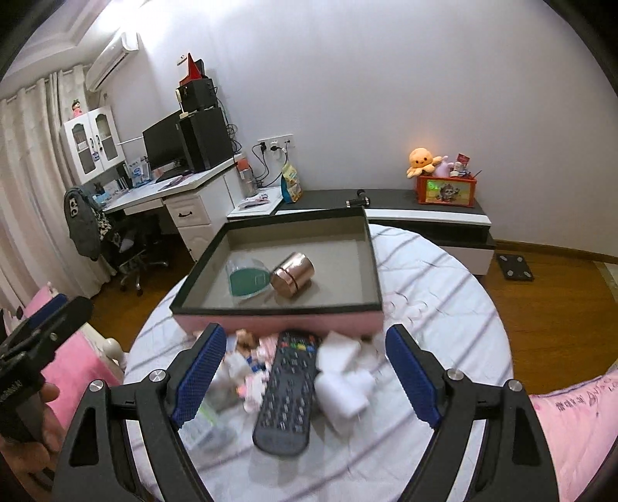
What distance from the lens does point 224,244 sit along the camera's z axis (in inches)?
17.91

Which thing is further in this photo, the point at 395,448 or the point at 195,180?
the point at 195,180

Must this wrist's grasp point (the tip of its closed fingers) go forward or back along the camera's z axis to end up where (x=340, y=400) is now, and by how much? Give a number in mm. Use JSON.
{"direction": "forward", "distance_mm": 48}

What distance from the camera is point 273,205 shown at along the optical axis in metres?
1.331

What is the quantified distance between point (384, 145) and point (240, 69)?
1.018 m

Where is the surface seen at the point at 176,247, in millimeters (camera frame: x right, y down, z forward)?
(-1270, -177, 2134)

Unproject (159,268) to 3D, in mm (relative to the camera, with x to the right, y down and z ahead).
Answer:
(-1323, 32, 1900)

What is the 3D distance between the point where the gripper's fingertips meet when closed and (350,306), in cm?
12.1

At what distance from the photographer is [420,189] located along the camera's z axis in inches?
43.29

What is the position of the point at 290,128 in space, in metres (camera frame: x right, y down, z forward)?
(-0.086, -0.833, 1.284)

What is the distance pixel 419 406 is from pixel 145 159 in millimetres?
2452

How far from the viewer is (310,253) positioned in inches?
16.57

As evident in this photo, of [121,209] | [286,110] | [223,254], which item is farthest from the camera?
[121,209]

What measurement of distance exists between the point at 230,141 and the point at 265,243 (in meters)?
1.226

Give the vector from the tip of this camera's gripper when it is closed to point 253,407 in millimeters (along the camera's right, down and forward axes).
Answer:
(-49, 99, 66)

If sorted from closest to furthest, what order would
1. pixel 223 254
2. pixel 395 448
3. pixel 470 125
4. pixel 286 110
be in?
pixel 395 448 → pixel 223 254 → pixel 470 125 → pixel 286 110

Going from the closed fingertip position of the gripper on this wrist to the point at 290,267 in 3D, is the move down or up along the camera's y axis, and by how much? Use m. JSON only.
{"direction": "up", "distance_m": 0.033}

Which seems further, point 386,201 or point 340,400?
point 386,201

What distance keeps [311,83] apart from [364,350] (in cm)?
139.5

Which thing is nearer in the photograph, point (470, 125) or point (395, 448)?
point (395, 448)

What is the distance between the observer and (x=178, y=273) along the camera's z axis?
1772mm

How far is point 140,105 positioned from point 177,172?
0.928 metres

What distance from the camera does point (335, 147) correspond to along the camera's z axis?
1288mm

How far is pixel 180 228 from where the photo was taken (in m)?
1.320

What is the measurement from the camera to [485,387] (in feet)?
0.197

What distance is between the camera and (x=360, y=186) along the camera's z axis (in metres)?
1.397

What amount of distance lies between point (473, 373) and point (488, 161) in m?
1.422
